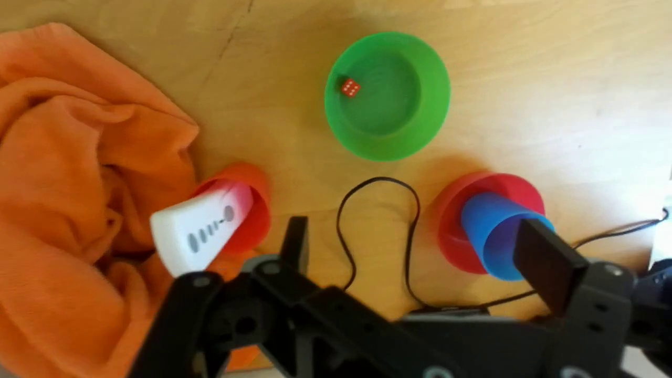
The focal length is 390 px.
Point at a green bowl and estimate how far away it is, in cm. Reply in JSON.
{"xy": [386, 122], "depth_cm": 41.3}
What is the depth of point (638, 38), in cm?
40.4
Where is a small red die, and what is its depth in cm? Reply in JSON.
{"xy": [350, 87], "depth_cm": 38.2}
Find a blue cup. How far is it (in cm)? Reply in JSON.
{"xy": [493, 214], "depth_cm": 39.3}
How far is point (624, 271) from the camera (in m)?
0.11
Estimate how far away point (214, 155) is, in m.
0.41
